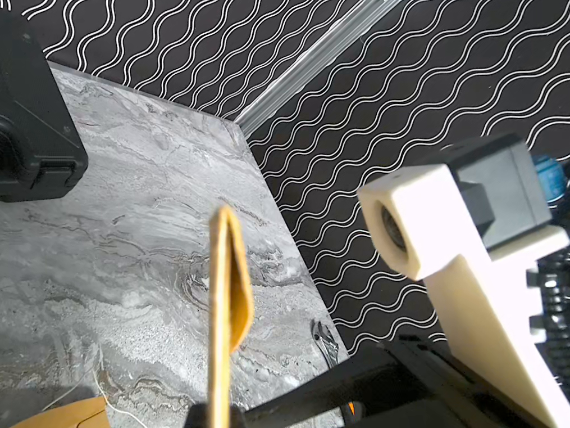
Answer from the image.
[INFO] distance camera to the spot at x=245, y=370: 47 centimeters.
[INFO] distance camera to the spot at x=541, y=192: 13 centimeters.
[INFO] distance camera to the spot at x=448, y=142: 69 centimeters.
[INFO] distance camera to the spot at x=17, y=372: 26 centimeters.
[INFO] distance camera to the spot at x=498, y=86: 66 centimeters.
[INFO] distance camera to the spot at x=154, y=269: 42 centimeters.
